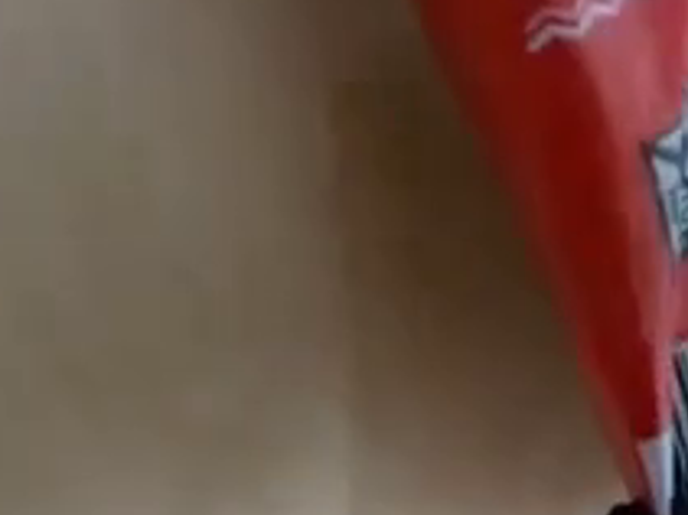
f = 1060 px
**Depth reading at point (679,389)?
(a) 4in
(b) 2in**
(a) 4in

**Would you say point (673,340) lies more than 3in from where the camera is?
(a) No
(b) Yes**
(b) Yes

**Is it point (428,470) or point (213,161) that's farther from the camera?
(a) point (428,470)
(b) point (213,161)**
(a) point (428,470)

**Looking at this photo, what's the depth of point (47,418)?
(a) 6in
(b) 11in
(c) 2in
(d) 4in**
(d) 4in

**what is distance of point (389,122) to the camera
(a) 4in
(b) 2in**
(a) 4in

**Along the viewing direction, how far away is point (402,63)?
(a) 8in
(b) 4in**
(b) 4in

